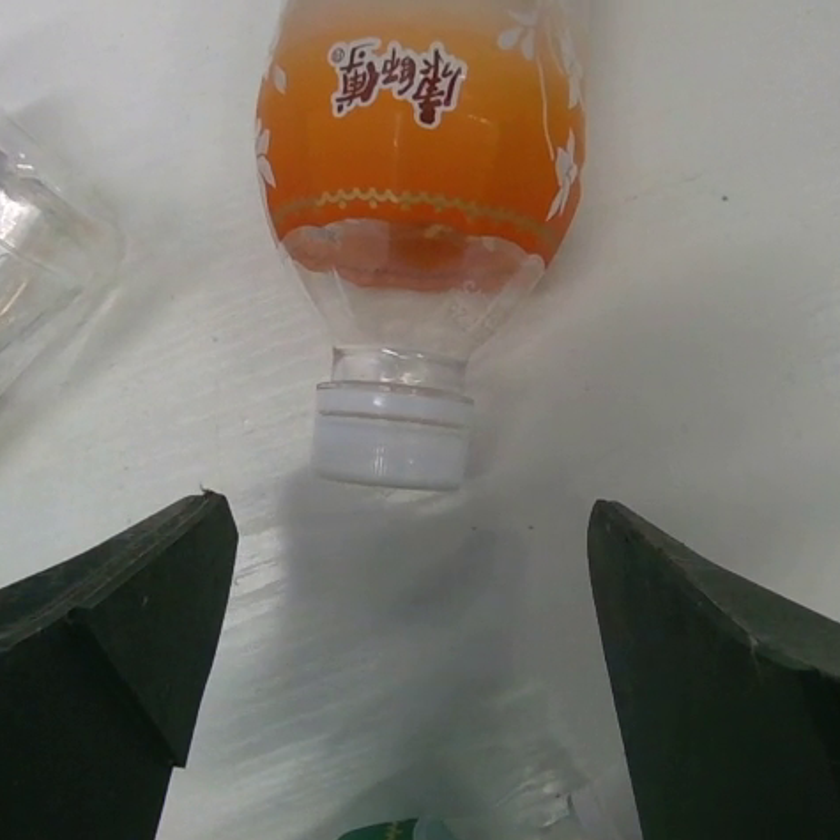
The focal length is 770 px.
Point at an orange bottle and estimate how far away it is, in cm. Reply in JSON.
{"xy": [423, 124], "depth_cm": 12.0}
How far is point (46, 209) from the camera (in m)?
0.145
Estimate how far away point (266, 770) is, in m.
0.180
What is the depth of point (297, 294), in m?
0.187
